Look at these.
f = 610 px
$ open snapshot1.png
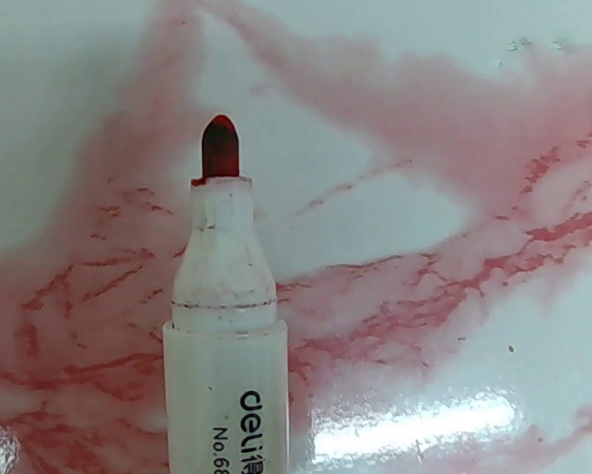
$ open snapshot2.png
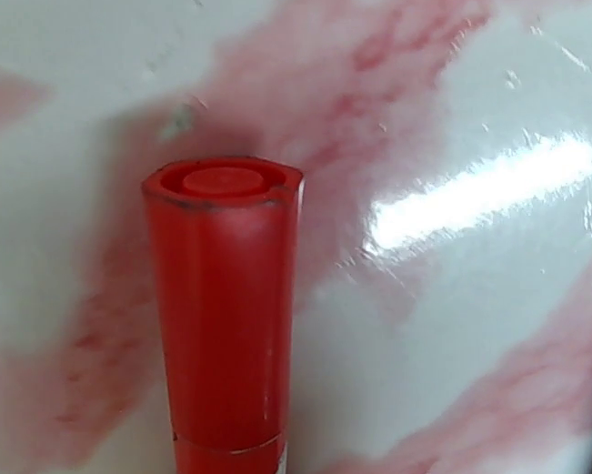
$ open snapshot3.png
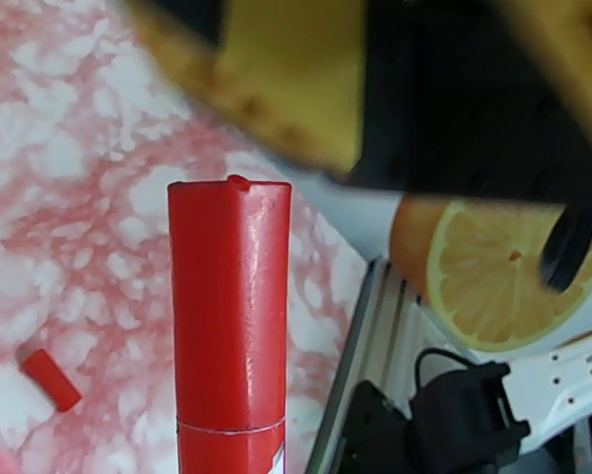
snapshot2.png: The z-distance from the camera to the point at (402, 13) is 67 mm.
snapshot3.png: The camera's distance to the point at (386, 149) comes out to 130 mm.
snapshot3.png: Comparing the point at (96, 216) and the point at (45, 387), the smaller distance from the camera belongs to the point at (45, 387).
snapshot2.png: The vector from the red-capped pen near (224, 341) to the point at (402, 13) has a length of 42 mm.
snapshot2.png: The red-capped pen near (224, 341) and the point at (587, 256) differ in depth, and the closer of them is the red-capped pen near (224, 341).
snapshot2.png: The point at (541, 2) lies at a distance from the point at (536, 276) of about 38 mm.
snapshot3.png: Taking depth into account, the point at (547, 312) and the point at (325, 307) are 324 mm apart.
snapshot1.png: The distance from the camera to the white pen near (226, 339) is 70 mm.
